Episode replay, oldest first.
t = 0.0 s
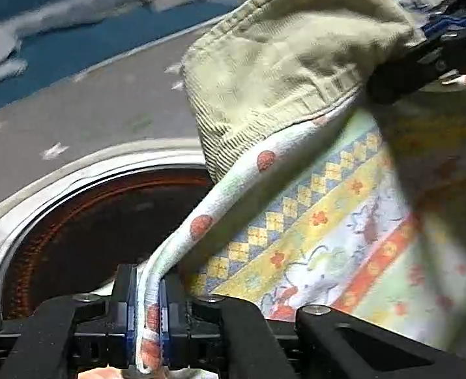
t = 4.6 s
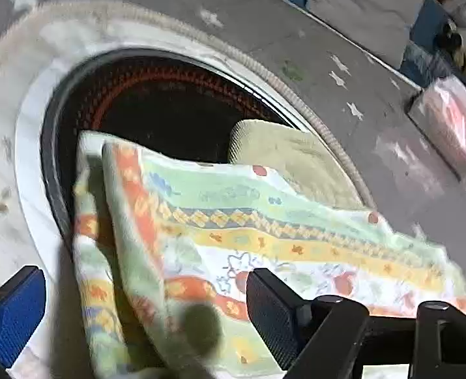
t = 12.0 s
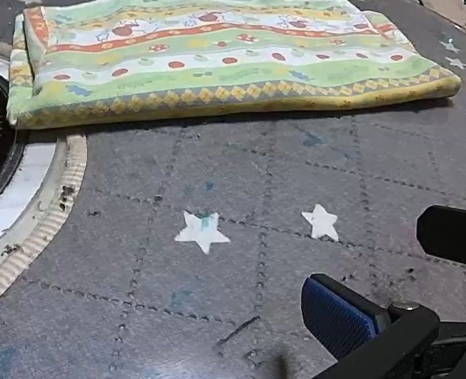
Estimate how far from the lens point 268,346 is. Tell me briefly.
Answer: The depth is 179 mm.
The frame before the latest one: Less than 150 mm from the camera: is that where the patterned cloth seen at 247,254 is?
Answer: No
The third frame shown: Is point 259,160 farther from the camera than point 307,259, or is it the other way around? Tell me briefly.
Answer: Point 259,160 is the farther one.
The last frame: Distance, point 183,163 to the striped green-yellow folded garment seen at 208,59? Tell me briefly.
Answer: 86 mm or so.
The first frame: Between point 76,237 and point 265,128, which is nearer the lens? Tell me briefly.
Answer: Closer: point 265,128
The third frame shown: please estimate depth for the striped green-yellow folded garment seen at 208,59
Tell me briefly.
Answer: About 306 mm.
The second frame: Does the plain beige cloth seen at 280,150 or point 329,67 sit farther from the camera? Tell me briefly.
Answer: Looks like point 329,67.
